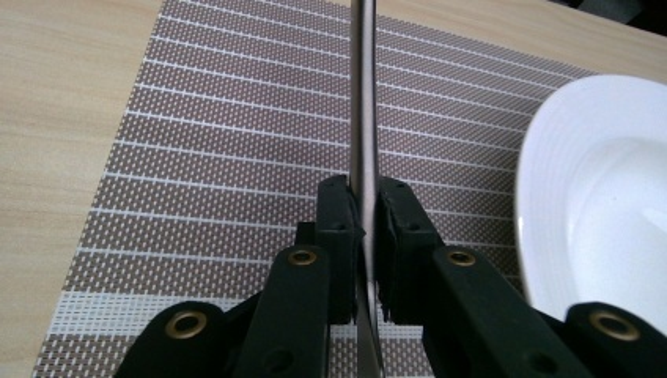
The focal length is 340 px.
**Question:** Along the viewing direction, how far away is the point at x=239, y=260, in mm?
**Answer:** 112 millimetres

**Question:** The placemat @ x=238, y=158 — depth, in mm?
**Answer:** 127 millimetres

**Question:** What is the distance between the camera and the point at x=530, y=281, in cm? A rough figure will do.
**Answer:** 10 centimetres

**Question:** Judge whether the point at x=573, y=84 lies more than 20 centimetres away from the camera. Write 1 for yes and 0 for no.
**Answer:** 0

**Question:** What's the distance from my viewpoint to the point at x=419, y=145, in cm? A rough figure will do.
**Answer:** 15 centimetres

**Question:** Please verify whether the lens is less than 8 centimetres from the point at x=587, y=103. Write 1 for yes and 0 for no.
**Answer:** 0

